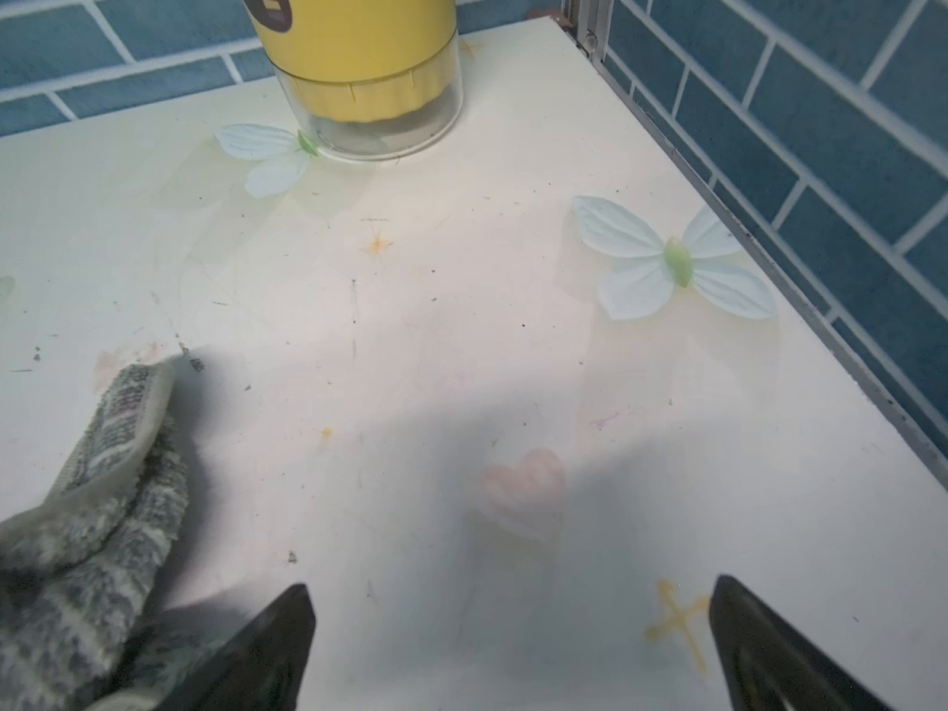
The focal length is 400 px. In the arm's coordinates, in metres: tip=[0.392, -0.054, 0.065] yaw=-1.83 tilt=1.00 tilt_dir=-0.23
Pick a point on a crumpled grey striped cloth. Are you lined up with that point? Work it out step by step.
Crumpled grey striped cloth: pixel (50, 553)
Spot straight below the gripper: (502, 600)
Error right in the picture ≈ -0.138 m
Error up in the picture ≈ 0.010 m
Picture right, in the arm's axes = (cos(yaw), sin(yaw)) = (cos(-1.83), sin(-1.83)) = (-0.256, -0.967)
Picture up, in the arm's axes = (-sin(yaw), cos(yaw)) = (0.967, -0.256)
Move = error right × picture right + error up × picture up = -0.138 × (-0.256, -0.967) + 0.010 × (0.967, -0.256) = (0.045, 0.131) m
New position = tip + move = (0.392, -0.054) + (0.045, 0.131) = (0.437, 0.077) m
Length of the move = √(0.045² + 0.131²) = 0.139 m
Lined up (within 0.02 m)? 0.139 ≥ 0.02, so no
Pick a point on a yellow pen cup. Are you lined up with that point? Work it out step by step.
Yellow pen cup: pixel (365, 69)
Spot straight below the gripper: (502, 600)
Error right in the picture ≈ -0.068 m
Error up in the picture ≈ 0.217 m
Picture right, in the arm's axes = (cos(yaw), sin(yaw)) = (cos(-1.83), sin(-1.83)) = (-0.256, -0.967)
Picture up, in the arm's axes = (-sin(yaw), cos(yaw)) = (0.967, -0.256)
Move = error right × picture right + error up × picture up = -0.068 × (-0.256, -0.967) + 0.217 × (0.967, -0.256) = (0.227, 0.010) m
New position = tip + move = (0.392, -0.054) + (0.227, 0.010) = (0.619, -0.044) m
Length of the move = √(0.227² + 0.010²) = 0.227 m
Lined up (within 0.02 m)? 0.227 ≥ 0.02, so no
